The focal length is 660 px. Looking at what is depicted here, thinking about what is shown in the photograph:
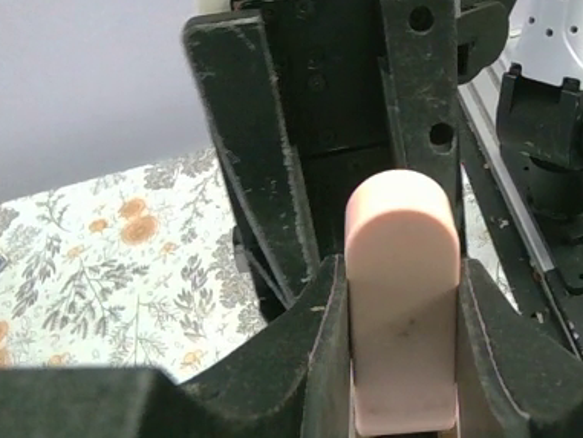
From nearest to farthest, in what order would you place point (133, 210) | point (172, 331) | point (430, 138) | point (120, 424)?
point (120, 424)
point (430, 138)
point (172, 331)
point (133, 210)

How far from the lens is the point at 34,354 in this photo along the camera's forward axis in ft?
2.142

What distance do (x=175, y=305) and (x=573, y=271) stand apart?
14.13 inches

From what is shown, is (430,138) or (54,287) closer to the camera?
(430,138)

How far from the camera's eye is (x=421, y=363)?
0.433 ft

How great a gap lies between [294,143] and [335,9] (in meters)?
0.042

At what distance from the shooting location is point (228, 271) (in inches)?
25.59

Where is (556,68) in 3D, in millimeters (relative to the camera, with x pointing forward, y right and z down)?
(448, 192, -110)

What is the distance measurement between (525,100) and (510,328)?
16.55 inches

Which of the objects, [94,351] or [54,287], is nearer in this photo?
[94,351]

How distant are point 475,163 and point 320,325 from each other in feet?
1.912

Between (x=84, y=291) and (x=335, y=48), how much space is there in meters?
0.558

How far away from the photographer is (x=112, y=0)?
2.482 feet

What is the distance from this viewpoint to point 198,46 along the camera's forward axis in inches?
6.86

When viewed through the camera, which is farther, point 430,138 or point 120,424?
point 430,138

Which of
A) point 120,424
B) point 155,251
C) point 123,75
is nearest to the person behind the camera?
point 120,424

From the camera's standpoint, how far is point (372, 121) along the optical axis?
19.8 cm

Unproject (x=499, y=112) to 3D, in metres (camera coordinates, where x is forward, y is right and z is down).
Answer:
(0.496, 0.164, -0.083)

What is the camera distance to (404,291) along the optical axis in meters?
0.125

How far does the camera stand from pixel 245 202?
183mm

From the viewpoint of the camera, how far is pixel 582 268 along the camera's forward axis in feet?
1.668

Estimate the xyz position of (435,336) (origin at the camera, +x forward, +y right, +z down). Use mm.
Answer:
(129, 29, 23)
